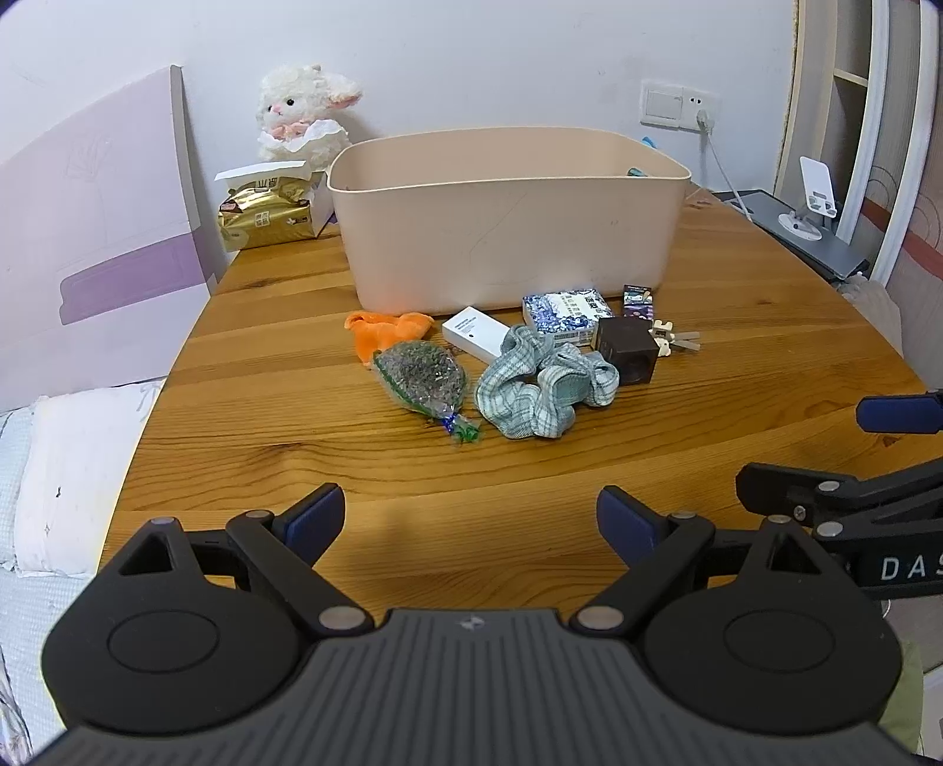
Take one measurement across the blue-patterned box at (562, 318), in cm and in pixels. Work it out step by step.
Physical size: about 6.8 cm
Opposite edges: (524, 321), (613, 315)
Size in pixels = sqrt((613 - 524)^2 + (321 - 315)^2) = 89 px
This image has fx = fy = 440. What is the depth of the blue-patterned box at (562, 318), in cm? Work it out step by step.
Depth = focal length * physical size / size in pixels = 440 * 6.8 / 89 = 33.6 cm
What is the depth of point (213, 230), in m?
0.66
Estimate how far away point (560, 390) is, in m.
0.25
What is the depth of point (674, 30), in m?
0.54
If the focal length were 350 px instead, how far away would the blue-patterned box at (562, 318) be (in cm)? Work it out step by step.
Depth = focal length * physical size / size in pixels = 350 * 6.8 / 89 = 26.7 cm
